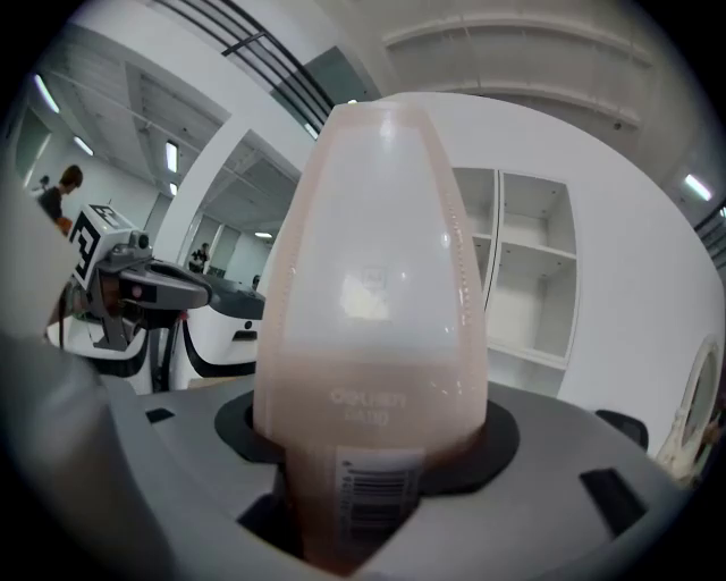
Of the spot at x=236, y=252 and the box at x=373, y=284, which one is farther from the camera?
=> the spot at x=236, y=252
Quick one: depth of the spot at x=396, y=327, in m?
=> 0.073 metres
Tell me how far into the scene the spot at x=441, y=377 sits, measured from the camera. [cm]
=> 6.7 centimetres
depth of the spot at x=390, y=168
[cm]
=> 9.5 centimetres
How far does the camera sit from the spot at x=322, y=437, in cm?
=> 6.1 centimetres
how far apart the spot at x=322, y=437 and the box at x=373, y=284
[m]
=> 0.074 metres
